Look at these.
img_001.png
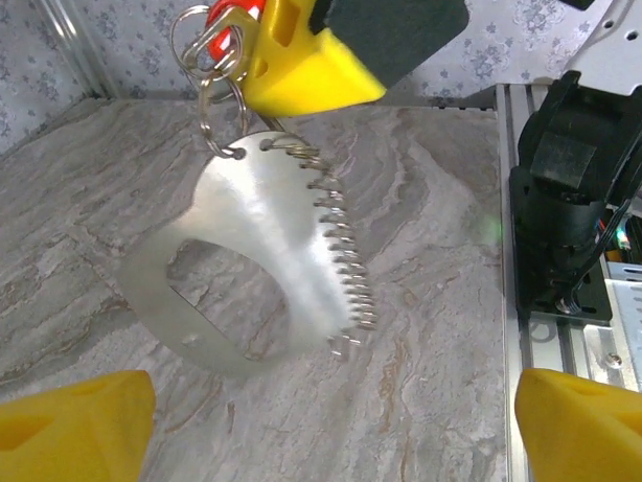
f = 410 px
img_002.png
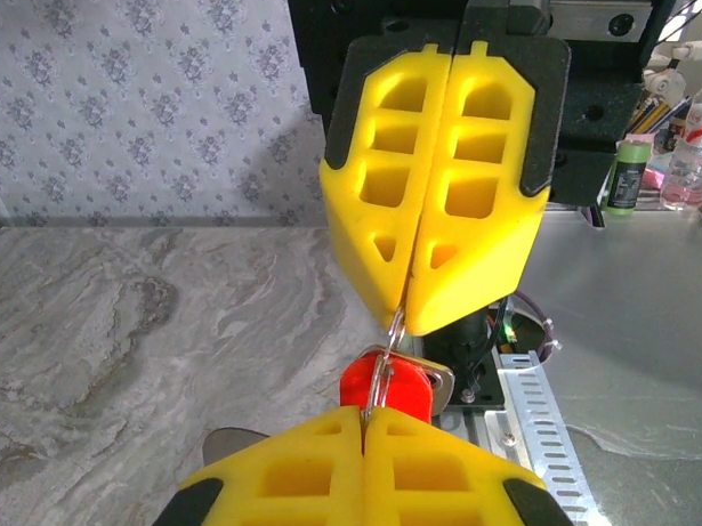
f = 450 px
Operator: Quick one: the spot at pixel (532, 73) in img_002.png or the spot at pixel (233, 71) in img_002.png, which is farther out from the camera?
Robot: The spot at pixel (233, 71) in img_002.png.
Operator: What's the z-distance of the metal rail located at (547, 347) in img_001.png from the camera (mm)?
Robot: 318 mm.
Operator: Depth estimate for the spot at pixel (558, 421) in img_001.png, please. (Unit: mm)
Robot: 77 mm.
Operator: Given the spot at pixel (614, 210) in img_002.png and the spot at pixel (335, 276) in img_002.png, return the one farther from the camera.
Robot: The spot at pixel (614, 210) in img_002.png.
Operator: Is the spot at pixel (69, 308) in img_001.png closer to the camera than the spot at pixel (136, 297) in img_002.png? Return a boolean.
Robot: True
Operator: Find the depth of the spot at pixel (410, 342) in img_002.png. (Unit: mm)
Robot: 494 mm.
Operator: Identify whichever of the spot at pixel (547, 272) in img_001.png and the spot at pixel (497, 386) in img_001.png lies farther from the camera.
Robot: The spot at pixel (547, 272) in img_001.png.
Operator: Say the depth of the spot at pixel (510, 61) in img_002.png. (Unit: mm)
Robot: 103 mm.
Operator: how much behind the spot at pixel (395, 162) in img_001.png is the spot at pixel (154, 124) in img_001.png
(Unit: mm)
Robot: 139 mm.
